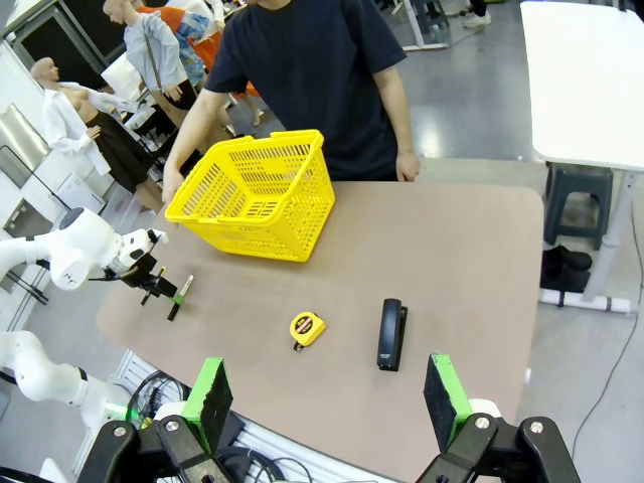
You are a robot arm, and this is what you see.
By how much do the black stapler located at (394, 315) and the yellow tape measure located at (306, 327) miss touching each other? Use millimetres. Approx. 123 millimetres
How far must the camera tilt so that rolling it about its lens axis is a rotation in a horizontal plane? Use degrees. Approx. 44 degrees
